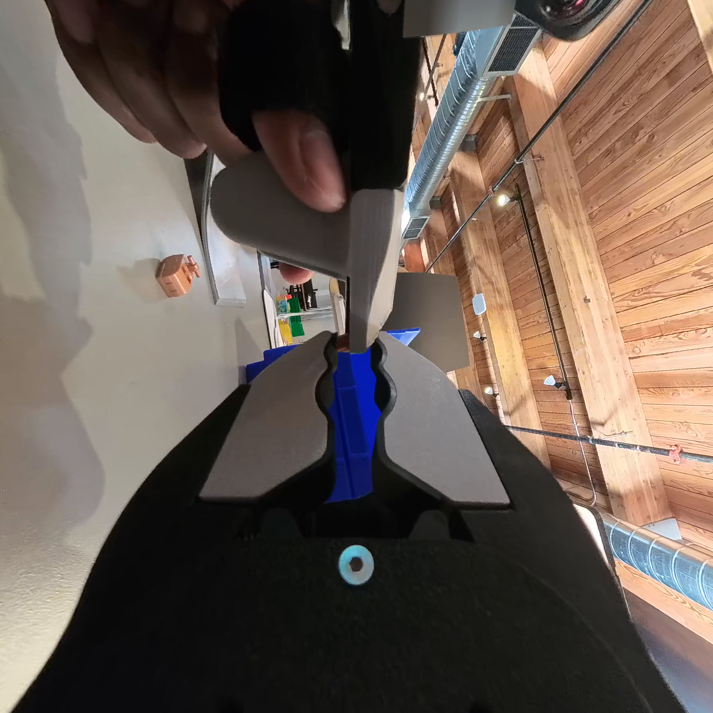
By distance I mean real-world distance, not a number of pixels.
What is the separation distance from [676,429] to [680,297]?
980 millimetres

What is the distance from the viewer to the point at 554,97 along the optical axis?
8.987ft

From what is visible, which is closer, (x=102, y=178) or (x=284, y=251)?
(x=284, y=251)

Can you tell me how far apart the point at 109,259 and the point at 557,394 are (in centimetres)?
399.0

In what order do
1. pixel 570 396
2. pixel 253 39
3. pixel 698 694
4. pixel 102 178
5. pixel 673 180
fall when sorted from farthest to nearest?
pixel 570 396
pixel 673 180
pixel 698 694
pixel 102 178
pixel 253 39

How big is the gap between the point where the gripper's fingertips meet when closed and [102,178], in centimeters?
14.8

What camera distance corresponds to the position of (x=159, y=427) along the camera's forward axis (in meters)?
0.162

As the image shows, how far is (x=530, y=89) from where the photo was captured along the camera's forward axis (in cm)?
272.5

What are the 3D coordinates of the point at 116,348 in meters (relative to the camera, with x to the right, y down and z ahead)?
(-0.111, -0.004, 0.138)

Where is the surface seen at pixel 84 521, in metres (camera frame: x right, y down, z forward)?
(-0.097, 0.059, 0.107)

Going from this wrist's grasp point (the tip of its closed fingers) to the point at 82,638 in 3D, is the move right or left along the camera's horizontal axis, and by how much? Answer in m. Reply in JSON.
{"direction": "left", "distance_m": 0.040}

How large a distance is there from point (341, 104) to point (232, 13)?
0.031 m

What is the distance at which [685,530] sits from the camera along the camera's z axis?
2272 millimetres

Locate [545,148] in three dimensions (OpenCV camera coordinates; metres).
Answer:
(1.686, -1.858, 2.671)

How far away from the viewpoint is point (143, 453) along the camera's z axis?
0.145m

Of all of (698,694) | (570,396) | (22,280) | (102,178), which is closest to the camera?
(22,280)

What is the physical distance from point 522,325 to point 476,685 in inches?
165.76

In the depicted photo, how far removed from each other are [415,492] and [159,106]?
144mm

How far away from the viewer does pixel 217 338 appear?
28.0 centimetres

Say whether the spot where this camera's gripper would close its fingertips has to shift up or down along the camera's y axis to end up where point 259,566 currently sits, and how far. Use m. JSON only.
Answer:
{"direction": "down", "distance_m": 0.043}

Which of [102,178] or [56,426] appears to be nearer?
[56,426]

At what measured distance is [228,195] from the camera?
9.2 centimetres

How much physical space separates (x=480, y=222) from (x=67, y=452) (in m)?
4.546

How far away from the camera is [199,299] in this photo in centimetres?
25.0

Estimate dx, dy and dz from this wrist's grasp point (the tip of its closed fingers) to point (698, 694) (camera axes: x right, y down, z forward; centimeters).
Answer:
(170.0, 169.0, 134.3)

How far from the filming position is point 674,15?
1.861 metres

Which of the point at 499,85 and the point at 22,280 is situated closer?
the point at 22,280
